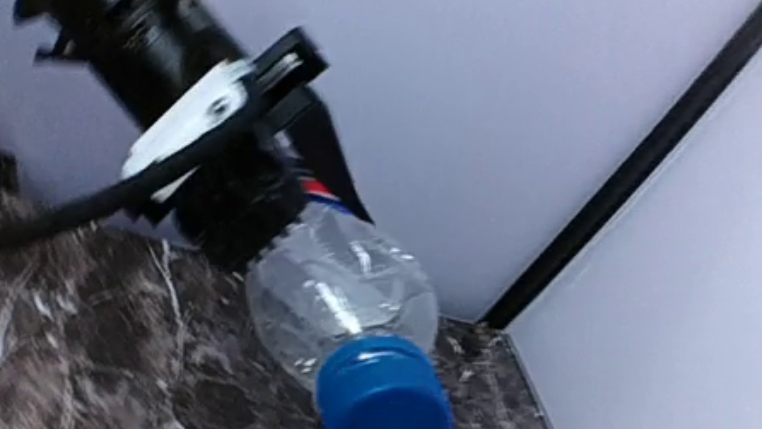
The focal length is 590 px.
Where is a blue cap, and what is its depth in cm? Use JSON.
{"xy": [381, 400], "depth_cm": 12.3}
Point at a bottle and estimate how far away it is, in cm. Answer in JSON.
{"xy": [340, 301], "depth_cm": 15.5}
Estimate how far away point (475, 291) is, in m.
0.888
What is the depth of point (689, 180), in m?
0.741
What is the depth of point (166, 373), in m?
0.465
